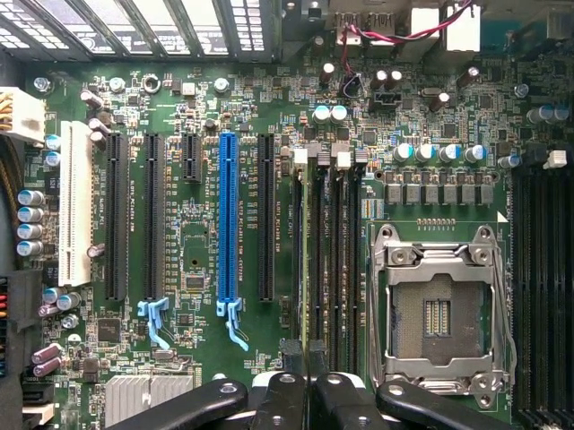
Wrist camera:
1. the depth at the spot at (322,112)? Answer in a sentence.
Judging by eye, the spot at (322,112) is 19.1 centimeters from the camera.
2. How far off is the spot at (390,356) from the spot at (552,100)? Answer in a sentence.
Going straight from the spot at (552,100) to the spot at (390,356) covers 17.4 centimeters.
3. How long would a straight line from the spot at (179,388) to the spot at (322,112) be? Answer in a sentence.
From the spot at (179,388) to the spot at (322,112) it is 16.8 centimeters.
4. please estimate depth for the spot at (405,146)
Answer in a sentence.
The spot at (405,146) has a depth from the camera of 19.3 centimeters.
